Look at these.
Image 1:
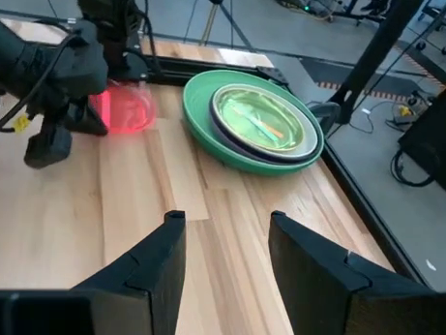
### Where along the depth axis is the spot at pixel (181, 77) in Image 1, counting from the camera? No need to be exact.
Approximately 61 cm.

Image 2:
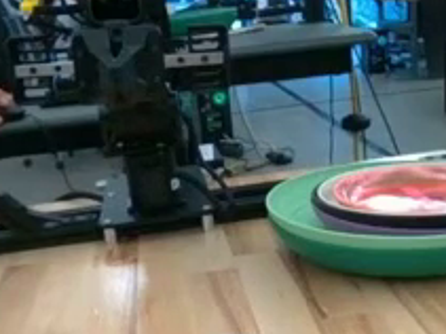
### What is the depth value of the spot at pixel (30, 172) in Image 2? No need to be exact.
Approximately 127 cm.

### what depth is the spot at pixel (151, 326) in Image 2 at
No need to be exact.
Approximately 53 cm.

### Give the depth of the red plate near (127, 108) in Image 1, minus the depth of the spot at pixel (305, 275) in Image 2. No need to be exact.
-8 cm.

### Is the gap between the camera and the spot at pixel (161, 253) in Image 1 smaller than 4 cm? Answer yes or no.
No.

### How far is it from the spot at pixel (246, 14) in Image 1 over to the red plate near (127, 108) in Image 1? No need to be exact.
Approximately 352 cm.

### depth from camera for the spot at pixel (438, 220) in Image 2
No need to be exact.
Approximately 54 cm.

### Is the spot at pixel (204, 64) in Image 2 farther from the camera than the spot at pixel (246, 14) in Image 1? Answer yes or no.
No.

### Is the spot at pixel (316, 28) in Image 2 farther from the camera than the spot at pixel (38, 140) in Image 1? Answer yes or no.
Yes.

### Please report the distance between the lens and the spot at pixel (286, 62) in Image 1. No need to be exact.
Approximately 302 cm.

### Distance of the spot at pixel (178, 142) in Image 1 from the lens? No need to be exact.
Approximately 50 cm.

